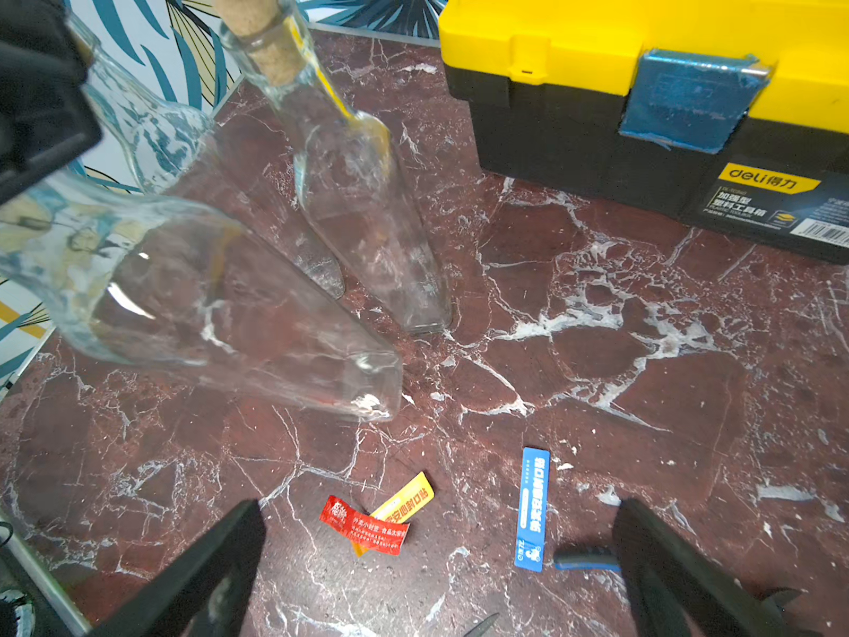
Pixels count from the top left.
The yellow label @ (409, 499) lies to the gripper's left.
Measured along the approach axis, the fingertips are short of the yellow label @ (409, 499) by 14 cm.
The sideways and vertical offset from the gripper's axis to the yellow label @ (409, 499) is 2 cm to the left and 18 cm down.
